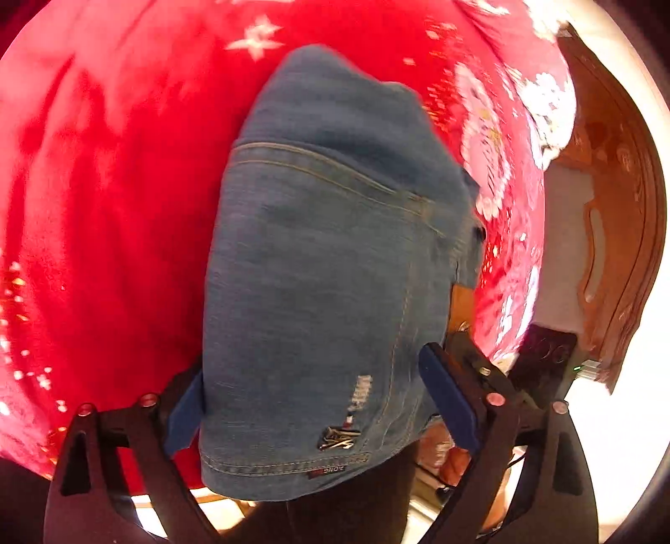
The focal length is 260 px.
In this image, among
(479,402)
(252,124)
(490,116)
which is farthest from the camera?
(490,116)

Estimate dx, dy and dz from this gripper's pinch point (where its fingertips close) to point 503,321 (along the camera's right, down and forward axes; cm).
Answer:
(33.2, 4.9, 25.6)

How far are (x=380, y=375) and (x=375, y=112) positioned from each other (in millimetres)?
129

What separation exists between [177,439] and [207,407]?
0.027m

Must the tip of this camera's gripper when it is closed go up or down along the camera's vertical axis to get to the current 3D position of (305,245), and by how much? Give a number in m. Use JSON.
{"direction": "up", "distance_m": 0.046}

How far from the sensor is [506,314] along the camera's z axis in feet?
1.284

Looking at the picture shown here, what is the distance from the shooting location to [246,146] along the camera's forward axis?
0.285 feet

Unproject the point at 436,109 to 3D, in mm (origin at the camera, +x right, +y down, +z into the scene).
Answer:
(116, -172, 207)

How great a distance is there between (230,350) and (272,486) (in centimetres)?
8.2

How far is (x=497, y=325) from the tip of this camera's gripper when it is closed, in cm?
38.0

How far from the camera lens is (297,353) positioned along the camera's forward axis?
0.322 ft

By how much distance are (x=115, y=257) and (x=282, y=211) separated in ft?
0.259

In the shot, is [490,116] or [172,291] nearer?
[172,291]

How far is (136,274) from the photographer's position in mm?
94

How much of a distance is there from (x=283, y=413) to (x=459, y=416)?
2.77 inches

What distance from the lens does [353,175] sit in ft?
0.336

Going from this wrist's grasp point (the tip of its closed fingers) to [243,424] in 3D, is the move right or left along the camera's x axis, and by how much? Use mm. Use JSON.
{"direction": "left", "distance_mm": 33}

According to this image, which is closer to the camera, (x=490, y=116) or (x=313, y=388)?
(x=313, y=388)

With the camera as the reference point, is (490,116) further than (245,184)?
Yes

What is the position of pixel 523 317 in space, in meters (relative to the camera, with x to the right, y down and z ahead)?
(0.510, 0.106, 0.509)

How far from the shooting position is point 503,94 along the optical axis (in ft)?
1.205

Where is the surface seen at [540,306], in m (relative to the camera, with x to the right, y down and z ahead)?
(0.834, 0.116, 0.728)

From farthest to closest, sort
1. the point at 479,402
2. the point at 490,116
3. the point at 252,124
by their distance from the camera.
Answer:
the point at 490,116 → the point at 252,124 → the point at 479,402

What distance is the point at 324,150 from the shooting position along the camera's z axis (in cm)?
9.4

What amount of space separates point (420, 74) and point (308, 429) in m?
0.306

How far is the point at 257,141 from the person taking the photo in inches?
3.40

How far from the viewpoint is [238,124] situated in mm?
105
